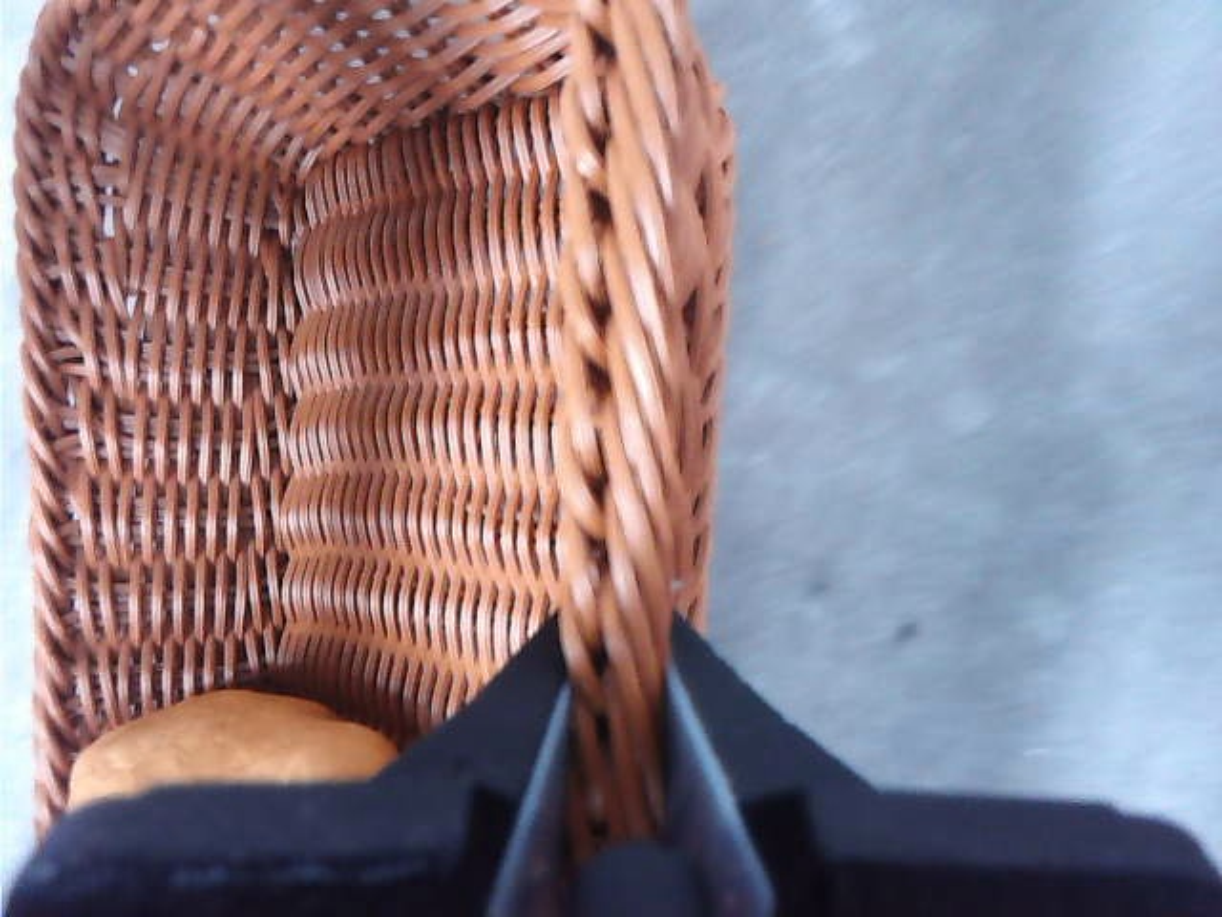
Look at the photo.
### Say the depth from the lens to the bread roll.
The distance between the camera and the bread roll comes out to 0.192 m.

